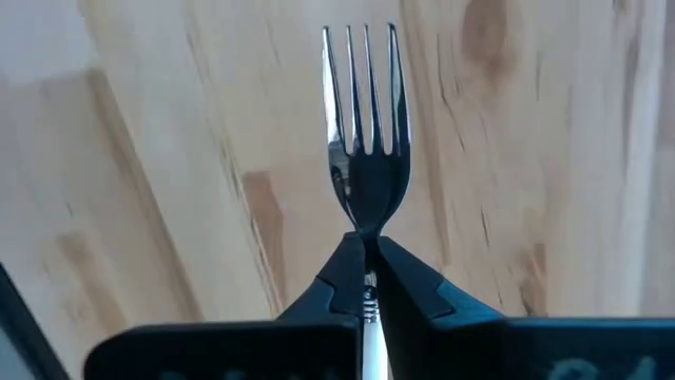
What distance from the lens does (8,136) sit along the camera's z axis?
0.151 m

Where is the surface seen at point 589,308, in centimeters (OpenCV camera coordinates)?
(12.2, 5.9, 16.8)

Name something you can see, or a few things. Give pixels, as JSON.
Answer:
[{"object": "white-handled fork", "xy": [369, 188]}]

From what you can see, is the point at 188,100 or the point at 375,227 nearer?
the point at 375,227

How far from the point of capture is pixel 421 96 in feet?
0.454

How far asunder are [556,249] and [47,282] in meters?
0.255

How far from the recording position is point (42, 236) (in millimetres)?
168

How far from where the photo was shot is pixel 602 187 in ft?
0.483

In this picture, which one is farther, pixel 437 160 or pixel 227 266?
pixel 227 266

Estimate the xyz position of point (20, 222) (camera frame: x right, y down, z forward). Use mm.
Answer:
(-158, 16, 166)

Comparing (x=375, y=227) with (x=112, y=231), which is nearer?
(x=375, y=227)

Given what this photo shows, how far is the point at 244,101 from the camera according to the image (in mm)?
142

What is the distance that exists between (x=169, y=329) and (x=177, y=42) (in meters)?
0.134

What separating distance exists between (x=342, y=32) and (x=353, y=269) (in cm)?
9.5

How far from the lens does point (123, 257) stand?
17.0 centimetres

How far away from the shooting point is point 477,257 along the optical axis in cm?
16.1

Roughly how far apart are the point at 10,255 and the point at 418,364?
213 millimetres

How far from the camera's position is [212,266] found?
0.556ft
